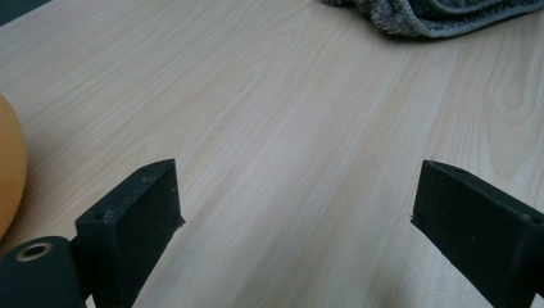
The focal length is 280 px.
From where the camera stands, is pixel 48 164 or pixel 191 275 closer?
pixel 191 275

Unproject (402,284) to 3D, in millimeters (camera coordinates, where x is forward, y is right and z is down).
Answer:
(112, 53, 53)

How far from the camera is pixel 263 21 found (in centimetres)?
25.7

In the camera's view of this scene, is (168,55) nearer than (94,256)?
No

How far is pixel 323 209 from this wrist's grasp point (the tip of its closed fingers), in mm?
35

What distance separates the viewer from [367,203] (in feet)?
0.445

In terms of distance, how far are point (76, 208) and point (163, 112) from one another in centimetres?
8.2

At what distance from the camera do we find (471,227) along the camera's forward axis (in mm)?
73

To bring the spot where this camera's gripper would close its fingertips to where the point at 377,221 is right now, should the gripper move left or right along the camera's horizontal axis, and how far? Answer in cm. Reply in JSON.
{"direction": "right", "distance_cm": 4.0}

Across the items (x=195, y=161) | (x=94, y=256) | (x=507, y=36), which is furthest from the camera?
(x=507, y=36)

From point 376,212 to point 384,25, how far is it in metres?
0.144

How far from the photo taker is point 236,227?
0.138 meters

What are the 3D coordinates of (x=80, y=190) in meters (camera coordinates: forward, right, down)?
(0.167, -0.116, 0.022)

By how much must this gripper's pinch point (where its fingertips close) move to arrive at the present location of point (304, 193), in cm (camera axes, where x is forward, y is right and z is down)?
(3.1, 0.7, 1.3)

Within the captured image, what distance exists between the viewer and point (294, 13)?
0.258m

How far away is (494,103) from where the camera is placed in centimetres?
16.1

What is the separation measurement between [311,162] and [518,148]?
0.347ft

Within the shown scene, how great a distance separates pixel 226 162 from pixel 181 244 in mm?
51

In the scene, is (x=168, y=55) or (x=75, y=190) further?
(x=168, y=55)

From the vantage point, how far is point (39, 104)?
0.230 m

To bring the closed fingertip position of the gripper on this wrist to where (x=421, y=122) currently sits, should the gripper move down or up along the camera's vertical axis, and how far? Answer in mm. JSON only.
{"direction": "up", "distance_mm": 26}

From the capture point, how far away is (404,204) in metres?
0.133

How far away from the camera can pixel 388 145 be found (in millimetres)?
154

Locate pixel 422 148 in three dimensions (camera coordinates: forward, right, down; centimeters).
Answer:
(15.0, 8.1, -0.3)

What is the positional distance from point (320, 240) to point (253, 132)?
7.8 centimetres

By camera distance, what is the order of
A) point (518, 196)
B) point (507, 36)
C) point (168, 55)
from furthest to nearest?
point (168, 55)
point (507, 36)
point (518, 196)

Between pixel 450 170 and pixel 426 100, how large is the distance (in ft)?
0.336
